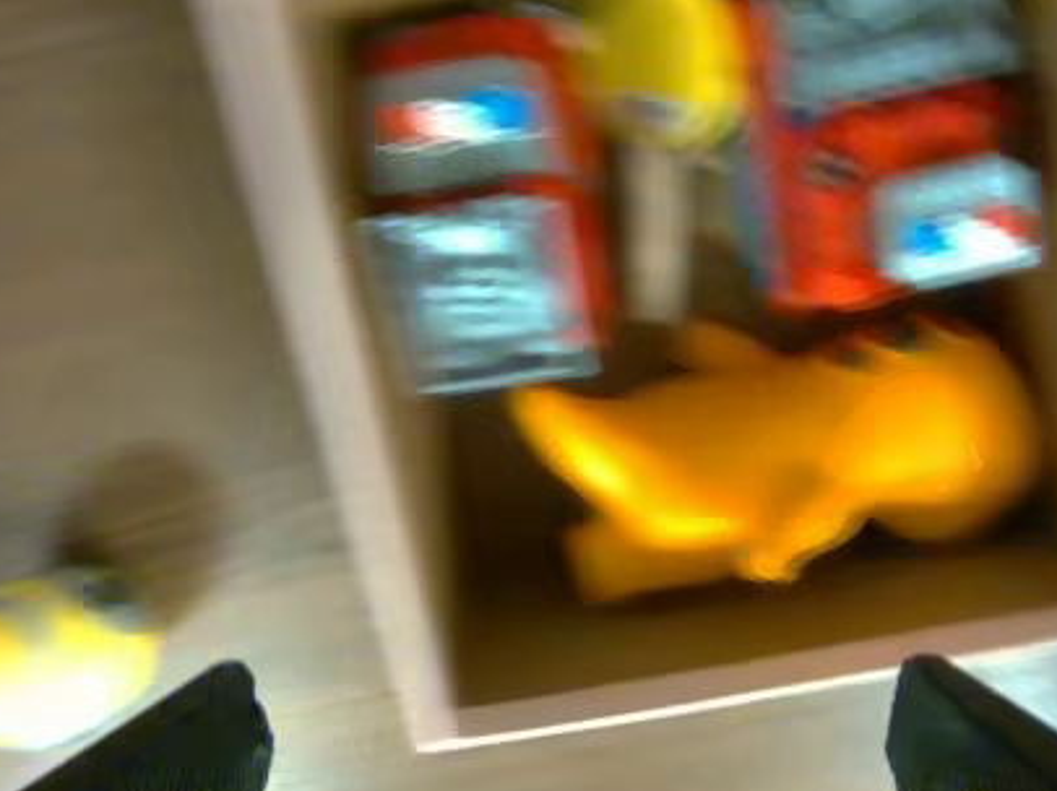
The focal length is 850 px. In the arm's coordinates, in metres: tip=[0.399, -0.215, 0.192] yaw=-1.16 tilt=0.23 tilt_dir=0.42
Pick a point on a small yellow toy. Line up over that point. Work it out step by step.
Small yellow toy: pixel (735, 467)
Spot straight below the gripper: (583, 403)
Gap right in the image ≈ 0.042 m
Gap up in the image ≈ -0.015 m
Image right, in the arm's axes = (cos(yaw), sin(yaw)) = (cos(-1.16), sin(-1.16)) = (0.399, -0.917)
Image up, in the arm's axes = (-sin(yaw), cos(yaw)) = (0.917, 0.399)
Move = gap right · image right + gap up · image up = 0.042 · (0.399, -0.917) + (-0.015) · (0.917, 0.399) = (0.003, -0.044) m
New position = tip + move = (0.399, -0.215) + (0.003, -0.044) = (0.402, -0.259) m
Length of the move = √(0.003² + (-0.044)²) = 0.044 m
Lined up before moving (within 0.02 m)? 0.044 ≥ 0.02, so no
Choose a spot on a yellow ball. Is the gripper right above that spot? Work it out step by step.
Yellow ball: pixel (48, 662)
Spot straight below the gripper: (583, 403)
Gap right in the image ≈ -0.168 m
Gap up in the image ≈ -0.087 m
Image right, in the arm's axes = (cos(yaw), sin(yaw)) = (cos(-1.16), sin(-1.16)) = (0.399, -0.917)
Image up, in the arm's axes = (-sin(yaw), cos(yaw)) = (0.917, 0.399)
Move = gap right · image right + gap up · image up = -0.168 · (0.399, -0.917) + (-0.087) · (0.917, 0.399) = (-0.147, 0.119) m
New position = tip + move = (0.399, -0.215) + (-0.147, 0.119) = (0.252, -0.096) m
Length of the move = √((-0.147)² + 0.119²) = 0.189 m
Lined up (within 0.02 m)? 0.189 ≥ 0.02, so no
